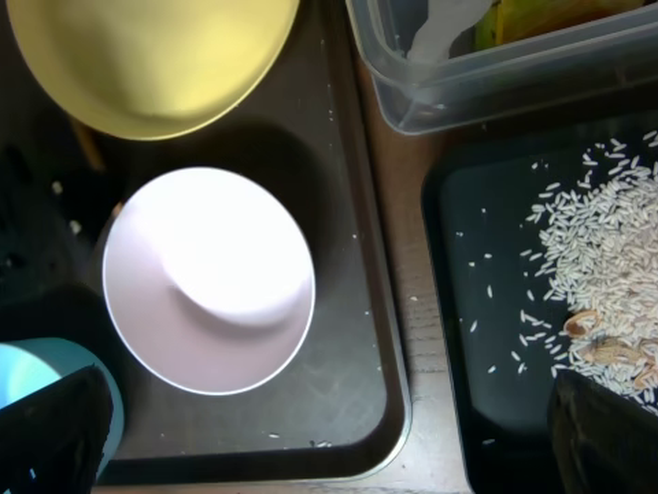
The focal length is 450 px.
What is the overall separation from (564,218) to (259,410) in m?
0.212

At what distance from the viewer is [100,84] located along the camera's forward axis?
0.901 ft

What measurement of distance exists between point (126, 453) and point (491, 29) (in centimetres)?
34.5

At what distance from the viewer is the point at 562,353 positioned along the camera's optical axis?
0.242 metres

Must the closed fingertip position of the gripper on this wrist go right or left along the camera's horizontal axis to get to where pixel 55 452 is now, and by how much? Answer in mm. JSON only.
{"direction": "left", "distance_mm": 47}

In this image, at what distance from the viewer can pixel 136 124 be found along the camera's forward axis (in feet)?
0.883

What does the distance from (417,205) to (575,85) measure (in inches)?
3.86

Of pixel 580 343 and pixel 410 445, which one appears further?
pixel 410 445

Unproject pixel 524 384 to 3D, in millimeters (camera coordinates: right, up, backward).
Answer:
(109, -77, -249)

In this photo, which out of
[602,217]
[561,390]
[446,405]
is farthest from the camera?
[446,405]

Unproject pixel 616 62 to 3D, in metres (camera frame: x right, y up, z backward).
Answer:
(0.140, 0.090, -0.216)

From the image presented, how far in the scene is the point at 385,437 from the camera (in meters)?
0.266

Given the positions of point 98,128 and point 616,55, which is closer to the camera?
point 616,55

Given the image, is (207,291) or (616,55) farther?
(207,291)

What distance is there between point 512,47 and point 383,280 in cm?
14.5

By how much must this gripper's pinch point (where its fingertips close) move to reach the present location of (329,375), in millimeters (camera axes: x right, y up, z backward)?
(2, -43, -176)

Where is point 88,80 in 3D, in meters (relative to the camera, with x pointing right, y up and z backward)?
(-0.151, 0.105, -0.275)

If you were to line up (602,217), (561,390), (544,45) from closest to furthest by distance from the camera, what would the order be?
(561,390) → (544,45) → (602,217)

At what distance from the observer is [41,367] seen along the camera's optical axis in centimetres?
25.5

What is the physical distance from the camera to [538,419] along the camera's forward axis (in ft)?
0.819

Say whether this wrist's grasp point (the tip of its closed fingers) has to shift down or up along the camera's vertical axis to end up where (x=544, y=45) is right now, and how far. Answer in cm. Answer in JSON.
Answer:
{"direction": "up", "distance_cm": 9.8}

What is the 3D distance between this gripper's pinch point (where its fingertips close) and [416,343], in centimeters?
17.2

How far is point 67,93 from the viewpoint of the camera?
0.270 meters

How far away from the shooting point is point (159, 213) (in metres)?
0.251

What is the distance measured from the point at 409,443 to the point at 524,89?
0.689 ft

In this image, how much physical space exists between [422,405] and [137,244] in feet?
0.622

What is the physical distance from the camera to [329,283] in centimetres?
26.4
